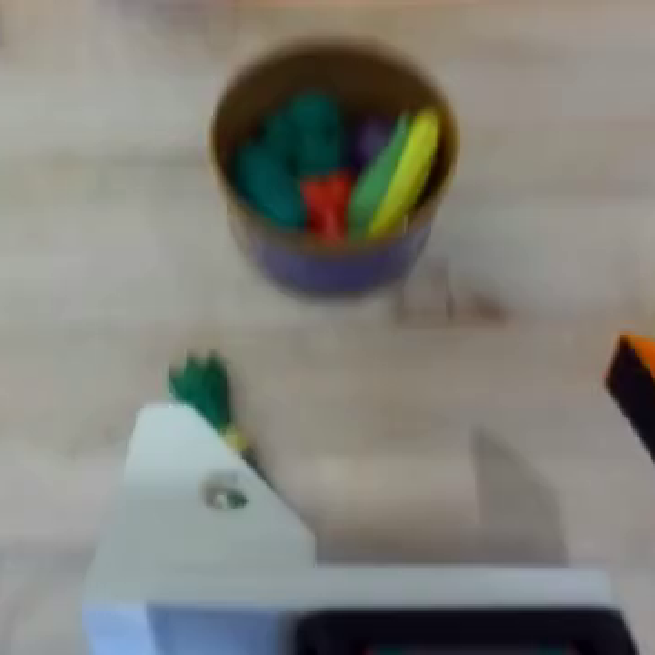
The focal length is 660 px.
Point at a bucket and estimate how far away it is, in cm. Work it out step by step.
Pixel: (377, 84)
Opposite edges: (334, 40), (334, 293)
Size in pixels = 293 − 40 = 253 px
Physical size ≈ 15.0 cm
Distance = focal length × physical size ÷ size in pixels = 660 × 15.0 ÷ 253 = 39.1 cm
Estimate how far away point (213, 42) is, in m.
0.524
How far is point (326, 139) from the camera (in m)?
0.410
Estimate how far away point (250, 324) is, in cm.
43.3
